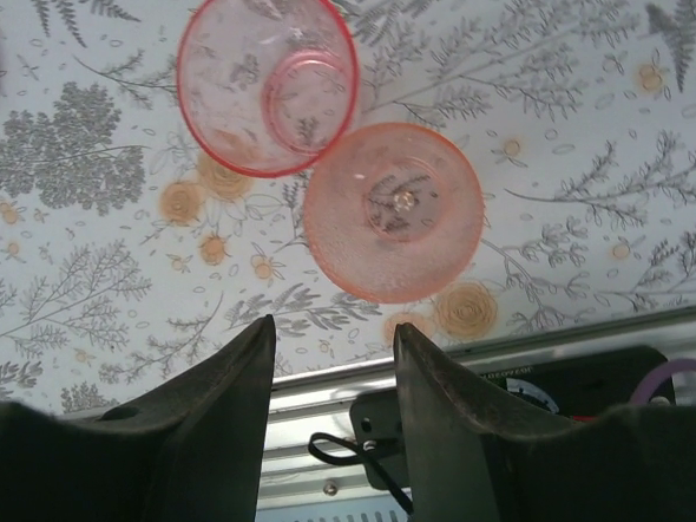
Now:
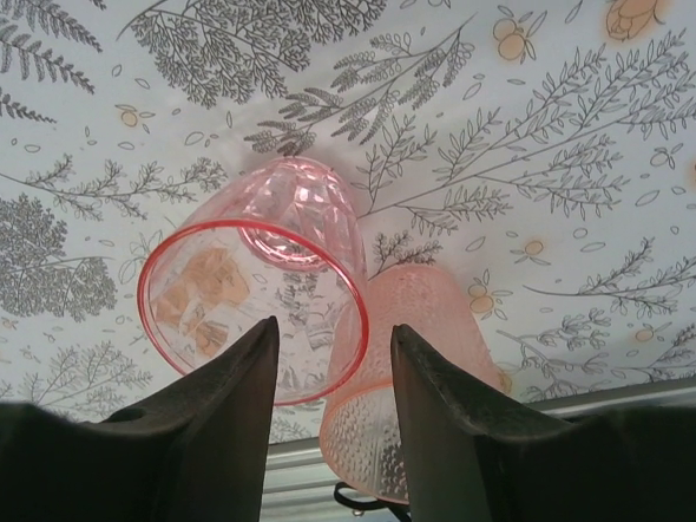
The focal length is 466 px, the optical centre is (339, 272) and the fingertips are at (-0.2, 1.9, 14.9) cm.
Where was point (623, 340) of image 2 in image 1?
[602, 257]
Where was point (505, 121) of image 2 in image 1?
[483, 28]
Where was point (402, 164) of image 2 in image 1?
[402, 64]
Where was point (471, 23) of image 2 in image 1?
out of view
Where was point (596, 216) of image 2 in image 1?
[563, 118]
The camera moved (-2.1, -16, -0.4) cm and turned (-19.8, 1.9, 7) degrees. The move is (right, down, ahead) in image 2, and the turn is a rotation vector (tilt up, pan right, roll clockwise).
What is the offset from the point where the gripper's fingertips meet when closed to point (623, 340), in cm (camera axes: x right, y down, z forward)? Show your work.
Match in image 1: (602, 257)
Lens distortion: small
Without the rotation = (602, 257) rotated by (19.8, -1.9, -7) degrees = (589, 55)
Shift in y = 55 - 340 = -285 px
Pixels from centre = 55 - 272 = -217 px
Depth = (focal length * move down - pixels from centre * move ahead) / shift = (466 * (-16) - (-217) * (-0.4)) / (-285) = (-7456 - 86.8) / (-285) = -7542.8 / (-285) = 26.5 cm
Right of the camera ≈ 16.3 cm
Down from the camera ≈ 3.9 cm
From the fingertips = (right, down, depth) - fingertips = (16.3, 3.9, 26.5) - (-0.2, 1.9, 14.9) = (16.5, 2.0, 11.6) cm
Is that point where the fingertips would close? no
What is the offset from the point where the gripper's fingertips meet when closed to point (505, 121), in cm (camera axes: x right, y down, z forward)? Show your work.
Match in image 1: (483, 28)
Lens distortion: small
Without the rotation = (483, 28) rotated by (19.8, -1.9, -7) degrees = (457, -253)
Shift in y = -253 - 121 = -374 px
Pixels from centre = -253 - 272 = -525 px
Depth = (focal length * move down - pixels from centre * move ahead) / shift = (466 * (-16) - (-525) * (-0.4)) / (-374) = (-7456 - 210) / (-374) = -7666 / (-374) = 20.5 cm
Right of the camera = (x - centre x) * depth / focal length = (505 - 339) * 20.5 / 466 = 7.3 cm
Down from the camera = (y - centre y) * depth / focal length = (121 - 272) * 20.5 / 466 = -6.6 cm
From the fingertips = (right, down, depth) - fingertips = (7.3, -6.6, 20.5) - (-0.2, 1.9, 14.9) = (7.5, -8.5, 5.6) cm
Is that point where the fingertips would close? no
